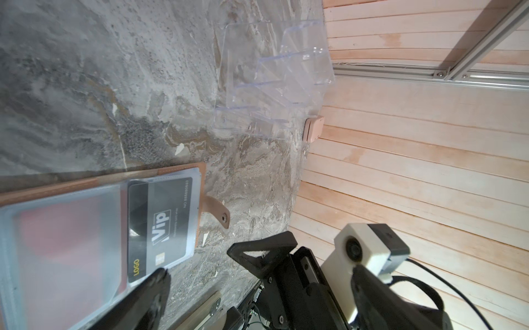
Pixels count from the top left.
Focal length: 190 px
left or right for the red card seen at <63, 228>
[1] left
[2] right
[1]
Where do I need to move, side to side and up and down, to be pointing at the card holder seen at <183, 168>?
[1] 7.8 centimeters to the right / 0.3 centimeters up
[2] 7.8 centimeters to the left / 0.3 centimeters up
[2]
